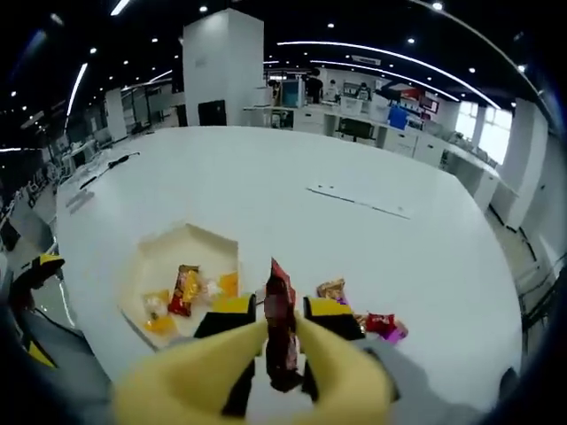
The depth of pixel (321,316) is 84 millimetres.
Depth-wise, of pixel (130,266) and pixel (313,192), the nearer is pixel (130,266).
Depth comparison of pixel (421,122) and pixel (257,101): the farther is pixel (421,122).
